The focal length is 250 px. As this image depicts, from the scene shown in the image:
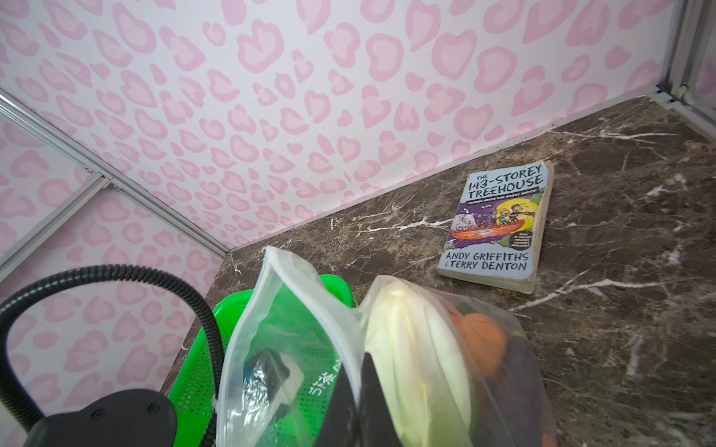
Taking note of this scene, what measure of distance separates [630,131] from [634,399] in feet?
1.18

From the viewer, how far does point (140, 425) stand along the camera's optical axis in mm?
157

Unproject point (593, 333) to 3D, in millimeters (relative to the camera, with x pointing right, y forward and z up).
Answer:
(264, 278, -113)

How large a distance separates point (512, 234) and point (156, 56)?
71.6cm

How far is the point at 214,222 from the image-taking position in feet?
2.78

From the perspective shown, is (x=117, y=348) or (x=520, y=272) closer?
(x=520, y=272)

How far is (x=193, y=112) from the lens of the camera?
57.5 centimetres

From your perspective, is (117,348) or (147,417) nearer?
(147,417)

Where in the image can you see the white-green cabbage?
(418, 348)

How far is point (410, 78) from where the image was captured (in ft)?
1.54

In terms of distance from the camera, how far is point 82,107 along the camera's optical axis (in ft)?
1.94

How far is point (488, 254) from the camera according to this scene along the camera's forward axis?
363mm

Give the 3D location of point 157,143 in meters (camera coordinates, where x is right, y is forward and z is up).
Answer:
(-0.512, 0.645, 0.197)

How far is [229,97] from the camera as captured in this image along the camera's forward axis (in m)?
0.54

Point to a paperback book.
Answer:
(500,224)

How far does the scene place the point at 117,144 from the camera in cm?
66.0

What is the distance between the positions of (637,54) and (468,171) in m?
0.29

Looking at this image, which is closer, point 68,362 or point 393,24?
point 393,24

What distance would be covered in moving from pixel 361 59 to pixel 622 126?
43.7 cm
